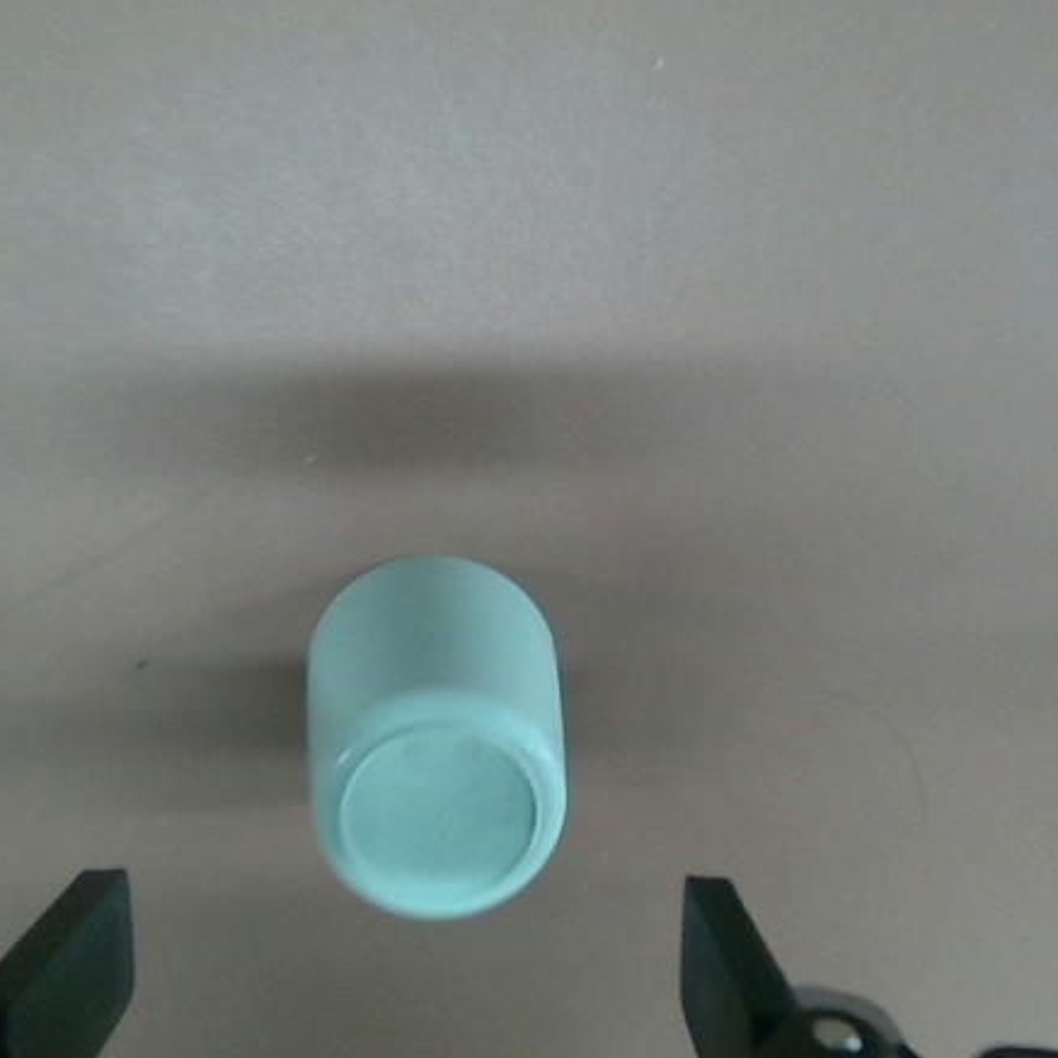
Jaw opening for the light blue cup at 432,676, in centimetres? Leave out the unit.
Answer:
5.7
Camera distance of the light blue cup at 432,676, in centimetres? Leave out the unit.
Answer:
21.0
